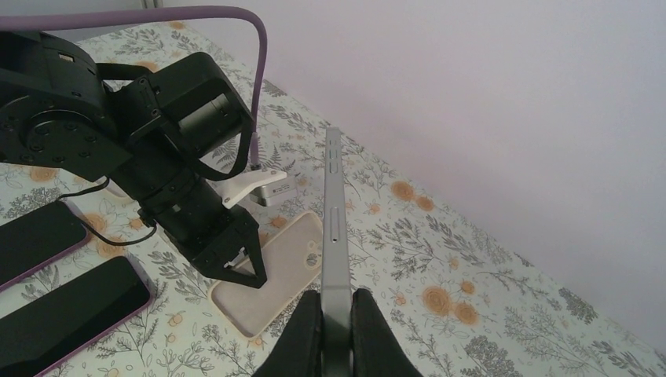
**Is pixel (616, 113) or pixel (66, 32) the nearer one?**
Pixel (616, 113).

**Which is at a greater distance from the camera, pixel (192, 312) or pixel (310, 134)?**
Pixel (310, 134).

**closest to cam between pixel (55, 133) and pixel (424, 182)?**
Pixel (55, 133).

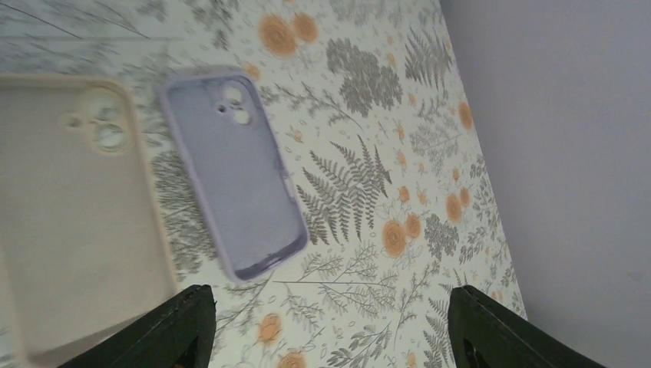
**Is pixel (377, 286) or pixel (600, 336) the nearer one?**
Pixel (377, 286).

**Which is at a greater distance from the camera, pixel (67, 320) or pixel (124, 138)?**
Pixel (124, 138).

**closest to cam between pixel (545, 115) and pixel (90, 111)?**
Pixel (90, 111).

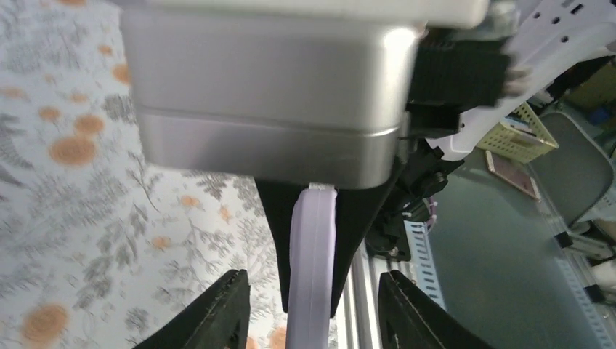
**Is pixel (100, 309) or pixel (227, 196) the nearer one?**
Pixel (100, 309).

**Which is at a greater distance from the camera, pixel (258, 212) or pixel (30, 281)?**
Pixel (258, 212).

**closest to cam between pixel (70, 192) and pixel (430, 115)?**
Pixel (430, 115).

